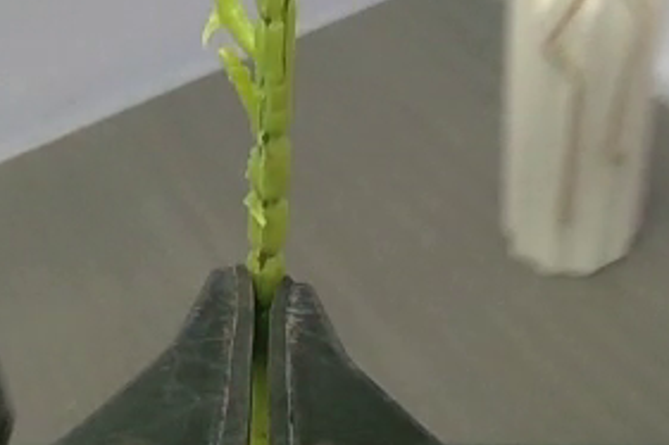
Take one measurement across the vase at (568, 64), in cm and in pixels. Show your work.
Actual size ≈ 7.5 cm
Edges: (508, 59), (653, 72)
Apparent size = √((653 − 508)² + (72 − 59)²) = 146 px
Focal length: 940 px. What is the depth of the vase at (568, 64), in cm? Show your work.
Depth = focal length × actual size ÷ apparent size = 940 × 7.5 ÷ 146 = 48.3 cm
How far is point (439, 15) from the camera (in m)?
0.823
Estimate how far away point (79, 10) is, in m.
0.797
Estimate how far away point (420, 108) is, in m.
0.732
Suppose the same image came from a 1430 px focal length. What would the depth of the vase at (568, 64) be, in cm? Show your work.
Depth = focal length × actual size ÷ apparent size = 1430 × 7.5 ÷ 146 = 73.5 cm
